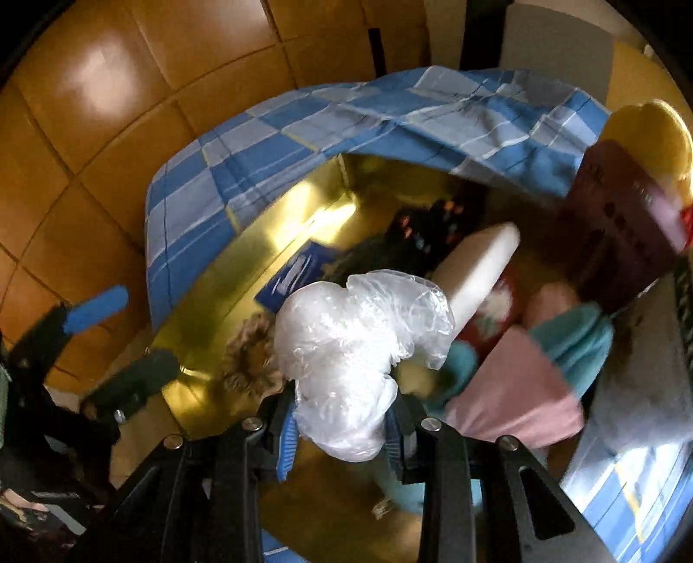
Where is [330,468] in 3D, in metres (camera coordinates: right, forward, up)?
(-0.007, 0.155, -0.113)

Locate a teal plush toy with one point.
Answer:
[576,351]

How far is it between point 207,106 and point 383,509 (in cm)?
96.2

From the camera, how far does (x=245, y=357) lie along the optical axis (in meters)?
0.20

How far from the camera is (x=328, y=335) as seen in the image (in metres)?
0.10

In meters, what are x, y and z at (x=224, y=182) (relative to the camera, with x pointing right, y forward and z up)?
(-0.189, 0.370, 0.194)

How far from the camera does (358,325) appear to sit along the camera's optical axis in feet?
0.32

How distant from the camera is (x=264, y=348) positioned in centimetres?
20.0

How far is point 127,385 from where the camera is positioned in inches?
3.14

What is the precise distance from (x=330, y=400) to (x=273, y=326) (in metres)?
0.13

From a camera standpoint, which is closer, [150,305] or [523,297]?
[523,297]

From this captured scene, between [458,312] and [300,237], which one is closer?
[458,312]

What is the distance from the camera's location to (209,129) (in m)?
0.63

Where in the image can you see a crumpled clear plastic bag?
(360, 342)

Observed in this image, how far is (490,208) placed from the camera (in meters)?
0.19

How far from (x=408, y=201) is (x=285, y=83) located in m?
0.80

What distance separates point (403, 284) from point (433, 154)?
0.915 feet

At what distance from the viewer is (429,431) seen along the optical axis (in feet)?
0.24

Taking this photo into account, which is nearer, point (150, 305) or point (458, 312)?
point (458, 312)
